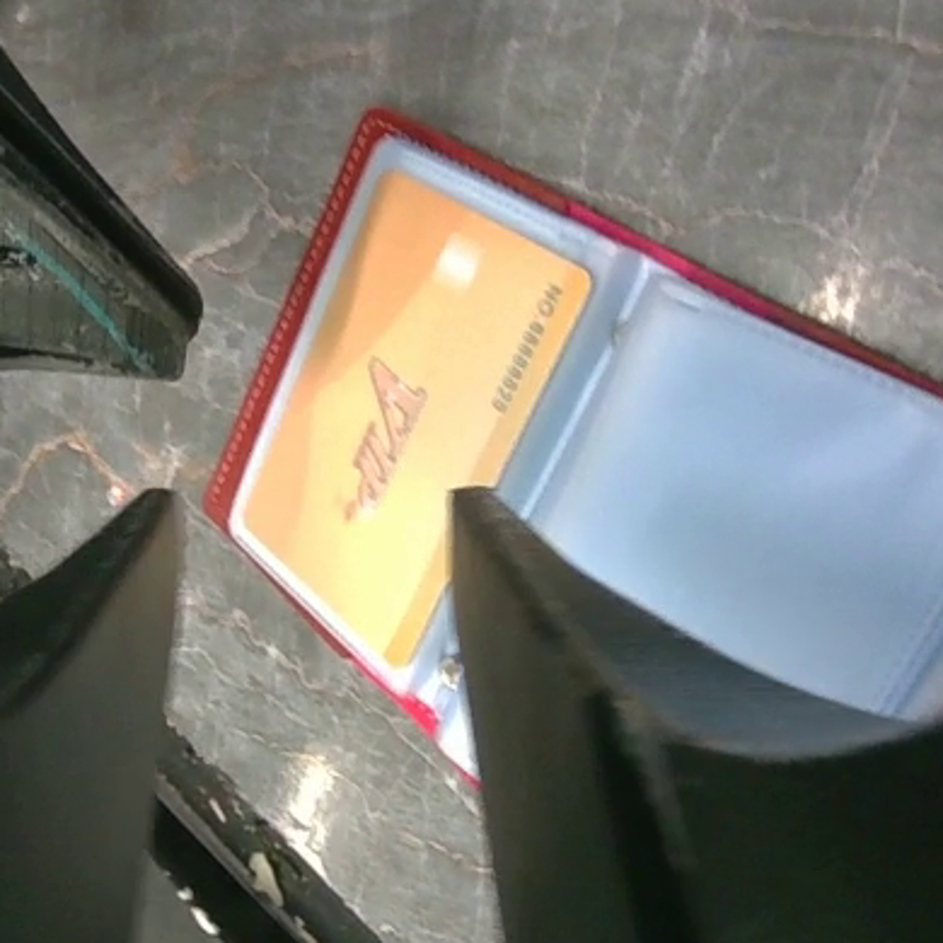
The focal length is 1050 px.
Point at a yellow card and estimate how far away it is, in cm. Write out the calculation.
Location: (453, 310)
Opposite edges: (312, 589), (492, 222)
Size in the image = √((492 - 312)² + (589 - 222)²) = 409 px
Actual size ≈ 8.4 cm
Depth = focal length · actual size / size in the image = 1050 · 8.4 / 409 = 21.6 cm
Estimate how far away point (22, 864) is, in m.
0.073
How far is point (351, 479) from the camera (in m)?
0.213
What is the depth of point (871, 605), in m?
0.144
